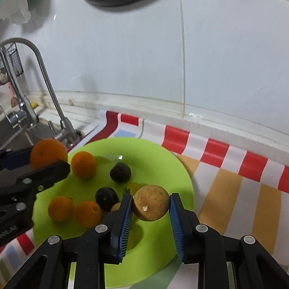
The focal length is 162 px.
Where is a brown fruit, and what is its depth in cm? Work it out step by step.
Location: (150, 202)
Edges: (150, 221), (152, 184)
Size in the image = sqrt((152 - 150)**2 + (221 - 184)**2) = 37 px
Real size ~ 2.7 cm
Depth = focal length * real size / size in the image = 162 * 2.7 / 37 = 11.8 cm
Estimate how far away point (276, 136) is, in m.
0.186
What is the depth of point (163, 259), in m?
0.130
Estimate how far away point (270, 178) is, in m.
0.194
